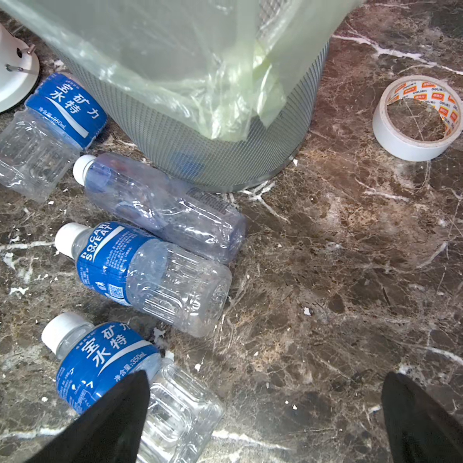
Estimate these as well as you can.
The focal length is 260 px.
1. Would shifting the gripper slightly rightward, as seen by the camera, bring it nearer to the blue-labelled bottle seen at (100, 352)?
no
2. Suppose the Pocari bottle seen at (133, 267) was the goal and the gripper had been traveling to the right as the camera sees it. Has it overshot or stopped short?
overshot
